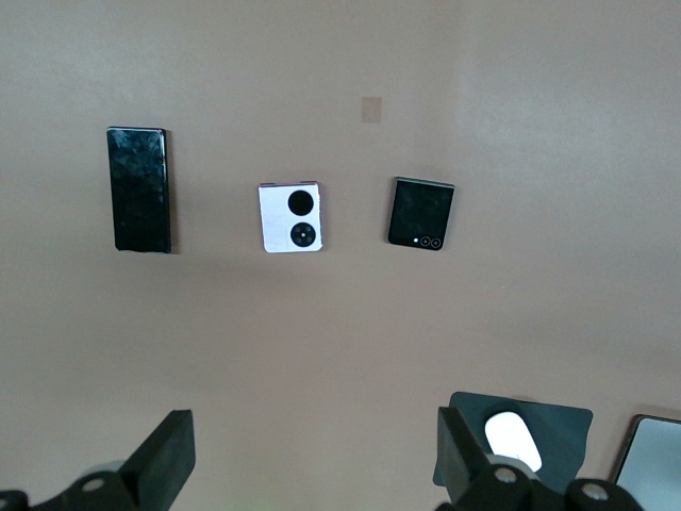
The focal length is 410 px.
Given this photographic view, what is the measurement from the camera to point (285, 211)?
515mm

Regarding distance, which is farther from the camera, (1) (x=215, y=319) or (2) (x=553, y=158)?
(1) (x=215, y=319)

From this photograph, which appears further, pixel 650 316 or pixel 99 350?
pixel 99 350

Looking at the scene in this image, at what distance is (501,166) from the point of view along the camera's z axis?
50.5cm

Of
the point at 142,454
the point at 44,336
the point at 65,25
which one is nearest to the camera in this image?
the point at 142,454

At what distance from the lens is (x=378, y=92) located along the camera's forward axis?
490mm

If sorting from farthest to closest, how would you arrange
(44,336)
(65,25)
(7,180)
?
(44,336), (7,180), (65,25)

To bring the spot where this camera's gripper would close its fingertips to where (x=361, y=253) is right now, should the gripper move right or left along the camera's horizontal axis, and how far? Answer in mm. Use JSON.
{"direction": "right", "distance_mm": 33}

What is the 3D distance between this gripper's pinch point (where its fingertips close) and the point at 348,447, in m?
0.499

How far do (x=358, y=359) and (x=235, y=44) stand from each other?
0.430 m

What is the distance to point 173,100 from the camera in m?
0.502

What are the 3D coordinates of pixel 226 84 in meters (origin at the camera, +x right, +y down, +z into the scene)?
(-0.142, -0.211, 0.494)

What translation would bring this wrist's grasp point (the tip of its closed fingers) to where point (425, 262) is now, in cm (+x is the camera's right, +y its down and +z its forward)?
(11.6, -5.9, 37.5)

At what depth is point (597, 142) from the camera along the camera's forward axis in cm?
49.3

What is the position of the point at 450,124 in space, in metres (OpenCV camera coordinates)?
(0.129, -0.164, 0.495)

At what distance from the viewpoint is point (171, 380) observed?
59.6cm

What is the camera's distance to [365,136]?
50.4 centimetres

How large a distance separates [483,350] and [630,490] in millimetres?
313

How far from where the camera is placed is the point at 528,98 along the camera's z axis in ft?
1.588

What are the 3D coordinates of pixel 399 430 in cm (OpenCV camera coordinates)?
(8.2, 25.0, 60.2)

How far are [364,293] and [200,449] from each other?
1.161 ft

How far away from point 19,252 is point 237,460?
428 mm

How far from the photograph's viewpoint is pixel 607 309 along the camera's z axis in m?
0.544

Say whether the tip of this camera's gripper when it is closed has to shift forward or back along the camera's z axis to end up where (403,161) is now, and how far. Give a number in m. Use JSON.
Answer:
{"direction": "forward", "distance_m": 0.345}

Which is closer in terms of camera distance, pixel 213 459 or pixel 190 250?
pixel 190 250

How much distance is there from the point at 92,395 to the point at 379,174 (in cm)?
52.8

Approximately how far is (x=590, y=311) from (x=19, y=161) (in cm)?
77.1
